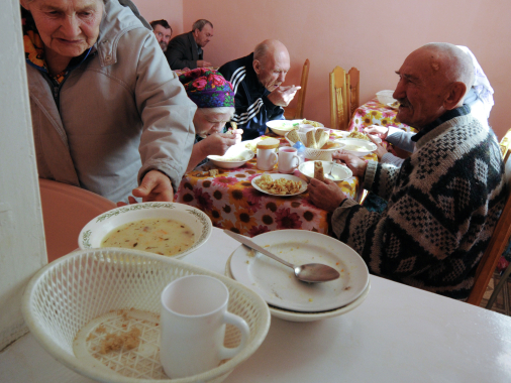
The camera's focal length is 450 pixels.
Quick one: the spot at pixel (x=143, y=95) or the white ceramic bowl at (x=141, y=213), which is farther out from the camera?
the spot at pixel (x=143, y=95)
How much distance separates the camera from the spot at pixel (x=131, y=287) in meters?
0.584 m
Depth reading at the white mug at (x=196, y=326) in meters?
0.468 m
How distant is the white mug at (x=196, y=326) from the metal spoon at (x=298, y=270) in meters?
0.269 m
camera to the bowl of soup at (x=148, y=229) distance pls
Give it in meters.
0.770 m
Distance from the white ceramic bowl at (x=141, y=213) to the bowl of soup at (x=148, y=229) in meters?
0.044 m
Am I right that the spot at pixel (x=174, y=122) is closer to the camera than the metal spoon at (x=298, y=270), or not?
no
